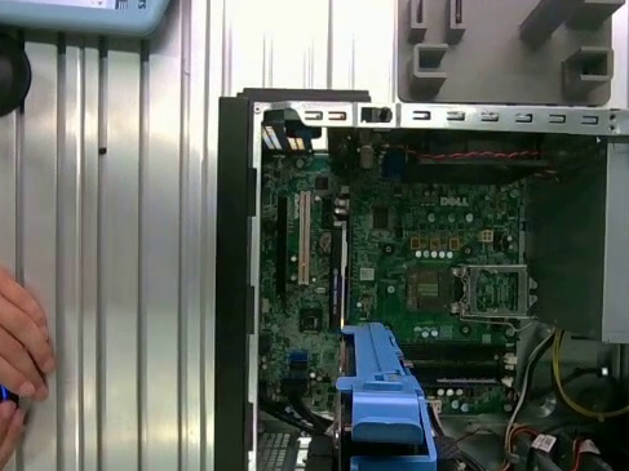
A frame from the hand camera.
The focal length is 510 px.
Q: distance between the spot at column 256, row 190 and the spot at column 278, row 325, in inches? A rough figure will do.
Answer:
They're about 7 inches apart.
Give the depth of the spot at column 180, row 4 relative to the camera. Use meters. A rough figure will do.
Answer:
0.52 meters or so.
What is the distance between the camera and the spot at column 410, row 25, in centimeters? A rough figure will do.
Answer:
The depth is 48 centimeters.
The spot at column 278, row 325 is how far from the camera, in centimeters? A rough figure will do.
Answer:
48 centimeters from the camera.
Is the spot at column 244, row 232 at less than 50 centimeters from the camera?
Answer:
yes
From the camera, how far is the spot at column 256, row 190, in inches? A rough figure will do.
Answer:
Approximately 13 inches.
